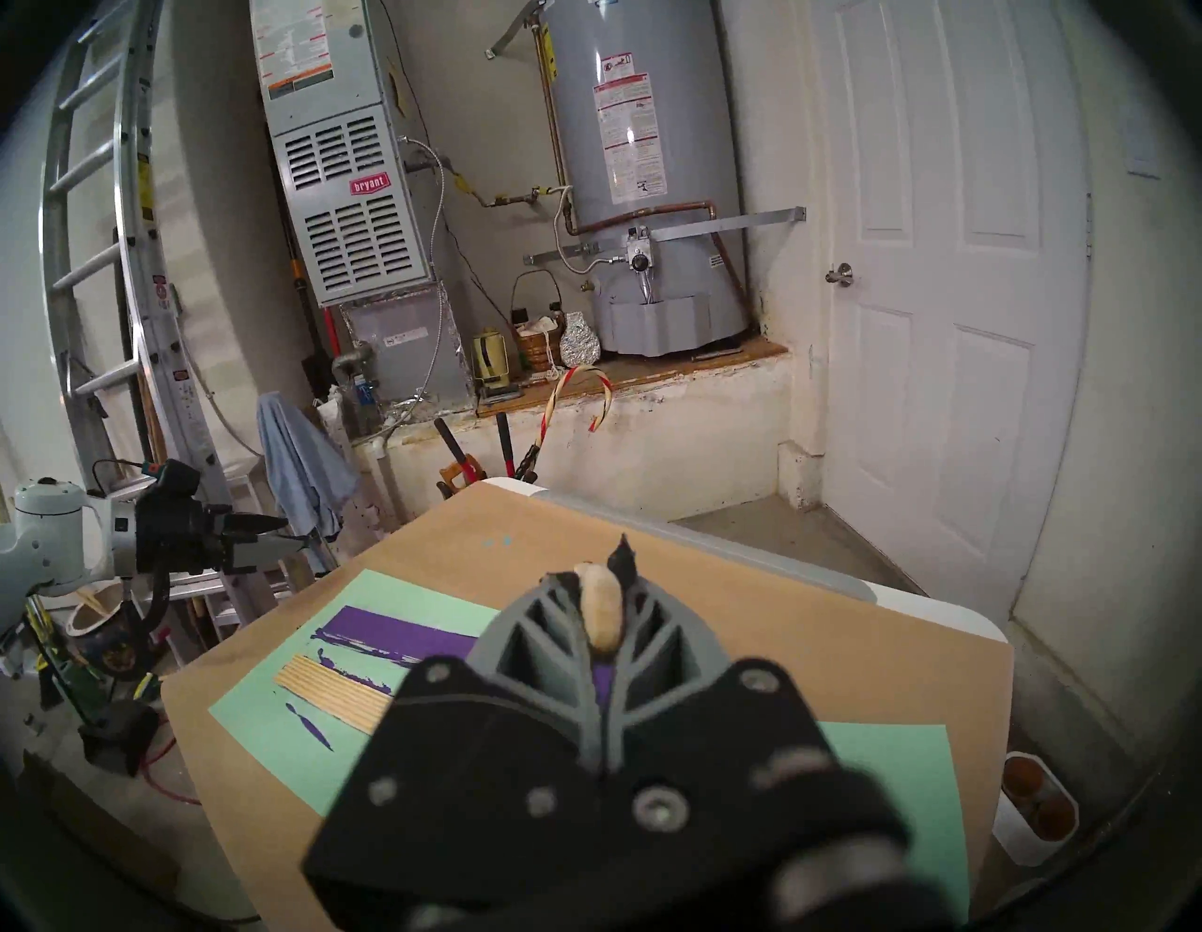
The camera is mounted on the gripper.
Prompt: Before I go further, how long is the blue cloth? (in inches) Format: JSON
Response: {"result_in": 13.2}

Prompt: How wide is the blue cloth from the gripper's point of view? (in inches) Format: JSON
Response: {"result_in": 7.9}

